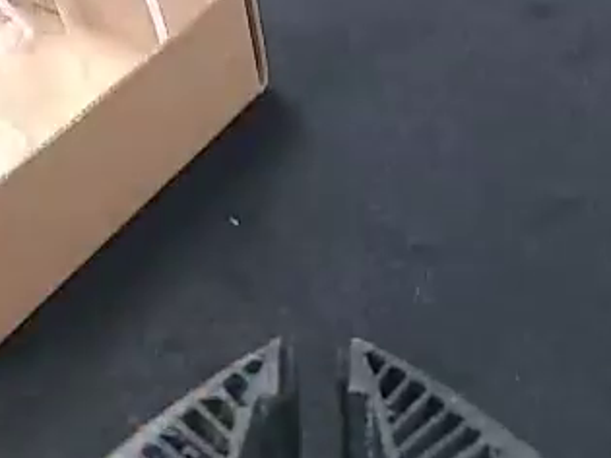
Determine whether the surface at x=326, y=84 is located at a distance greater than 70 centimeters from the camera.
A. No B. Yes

A. No

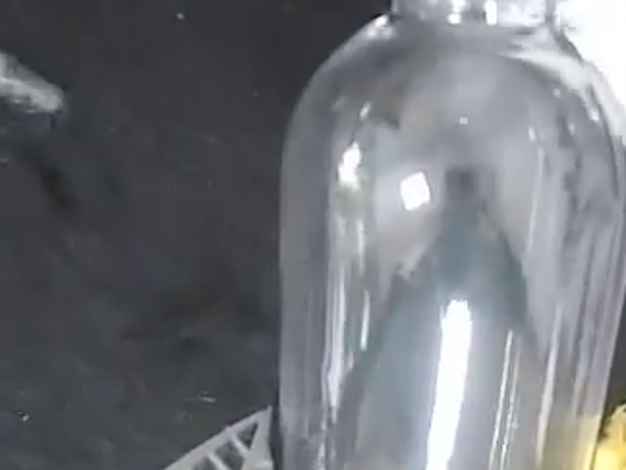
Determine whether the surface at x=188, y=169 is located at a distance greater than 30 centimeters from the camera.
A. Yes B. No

B. No

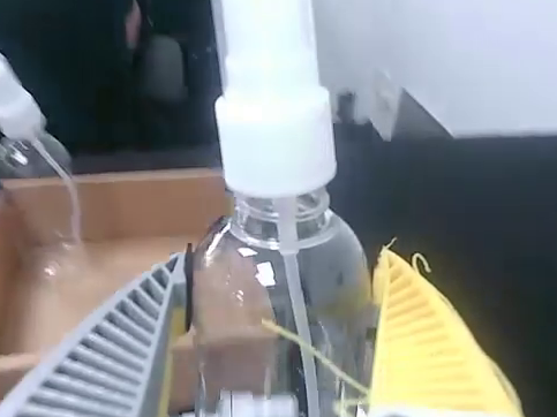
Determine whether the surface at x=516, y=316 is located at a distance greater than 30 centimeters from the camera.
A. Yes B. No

A. Yes

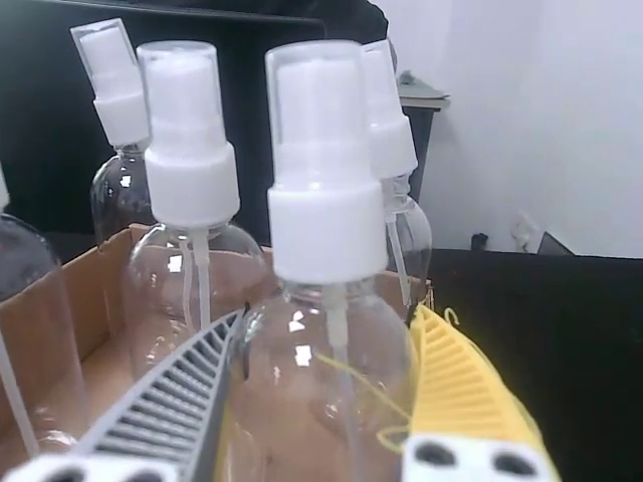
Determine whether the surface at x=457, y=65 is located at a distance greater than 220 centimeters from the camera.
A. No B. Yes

A. No

